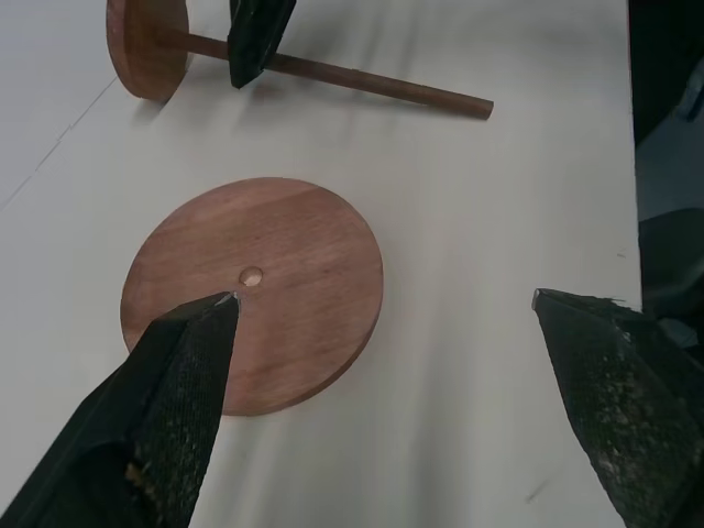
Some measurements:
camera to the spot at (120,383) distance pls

Somewhere near 6.4 centimeters.

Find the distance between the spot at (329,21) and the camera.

Somewhere near 35.7 centimeters.

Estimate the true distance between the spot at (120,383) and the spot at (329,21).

They're about 36.7 centimeters apart.

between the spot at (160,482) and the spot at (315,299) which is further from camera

The spot at (315,299), I'd say.

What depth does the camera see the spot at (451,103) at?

About 28.3 centimeters.

